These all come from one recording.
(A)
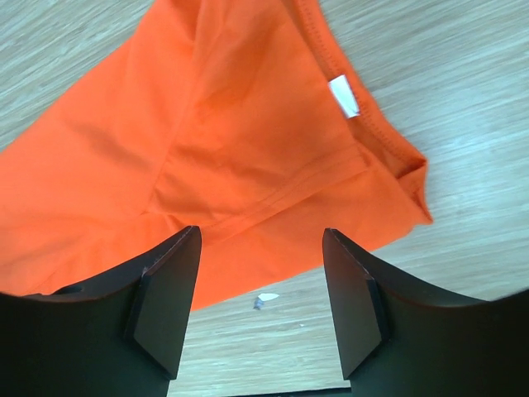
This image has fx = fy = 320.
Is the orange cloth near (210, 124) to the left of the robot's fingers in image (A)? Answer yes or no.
yes
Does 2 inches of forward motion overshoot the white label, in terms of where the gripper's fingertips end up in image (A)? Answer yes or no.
no
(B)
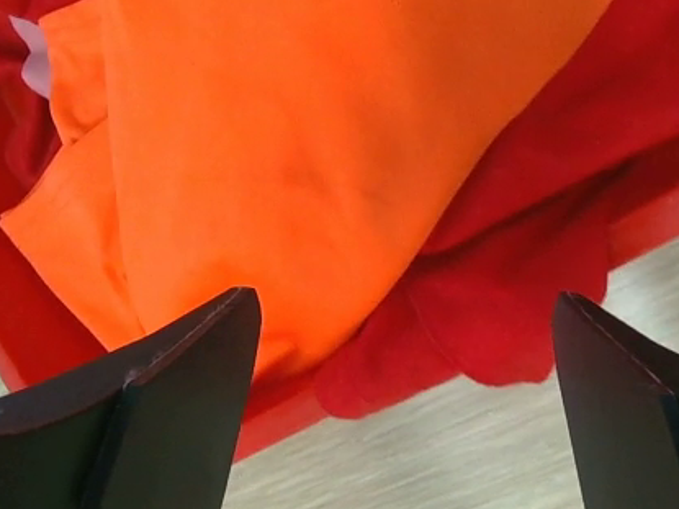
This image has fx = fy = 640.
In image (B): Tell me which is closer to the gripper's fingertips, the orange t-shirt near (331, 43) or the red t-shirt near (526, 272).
the red t-shirt
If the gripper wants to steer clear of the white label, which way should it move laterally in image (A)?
left
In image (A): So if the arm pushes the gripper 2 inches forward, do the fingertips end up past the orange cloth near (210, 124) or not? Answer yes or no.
no
